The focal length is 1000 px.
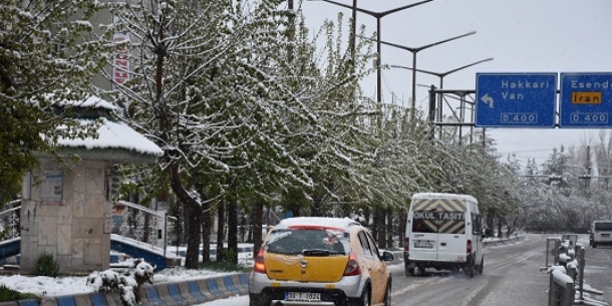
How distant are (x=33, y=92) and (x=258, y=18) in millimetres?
9531

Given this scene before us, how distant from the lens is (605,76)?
31.3 m

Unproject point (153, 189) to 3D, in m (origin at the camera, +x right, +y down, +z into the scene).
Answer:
(-3.65, 0.86, 23.92)

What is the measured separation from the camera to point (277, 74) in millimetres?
24996

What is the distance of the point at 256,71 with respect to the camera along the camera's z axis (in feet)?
74.4

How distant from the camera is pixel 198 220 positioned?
2382 centimetres

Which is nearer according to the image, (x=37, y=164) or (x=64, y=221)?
(x=37, y=164)

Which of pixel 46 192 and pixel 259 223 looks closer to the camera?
pixel 46 192

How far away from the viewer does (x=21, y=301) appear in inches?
506

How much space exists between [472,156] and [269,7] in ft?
178

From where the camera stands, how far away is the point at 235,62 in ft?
72.4

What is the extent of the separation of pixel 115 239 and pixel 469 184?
4415 centimetres

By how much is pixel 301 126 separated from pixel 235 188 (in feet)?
11.0

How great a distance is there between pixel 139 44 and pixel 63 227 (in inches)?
191

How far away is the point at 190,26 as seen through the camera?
2083cm

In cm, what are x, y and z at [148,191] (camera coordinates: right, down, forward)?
(-375, 91, 2393)

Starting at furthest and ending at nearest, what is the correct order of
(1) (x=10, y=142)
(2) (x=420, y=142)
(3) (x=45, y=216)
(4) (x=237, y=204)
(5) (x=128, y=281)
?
(2) (x=420, y=142)
(4) (x=237, y=204)
(3) (x=45, y=216)
(5) (x=128, y=281)
(1) (x=10, y=142)

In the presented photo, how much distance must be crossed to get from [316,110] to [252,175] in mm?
4750

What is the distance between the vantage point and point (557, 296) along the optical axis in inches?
430

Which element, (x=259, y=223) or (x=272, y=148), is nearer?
(x=272, y=148)

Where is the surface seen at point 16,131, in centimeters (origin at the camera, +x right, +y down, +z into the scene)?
(-345, -25, 1197)

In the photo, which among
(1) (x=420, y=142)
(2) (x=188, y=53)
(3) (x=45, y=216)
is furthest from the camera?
(1) (x=420, y=142)

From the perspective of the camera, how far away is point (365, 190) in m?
36.9
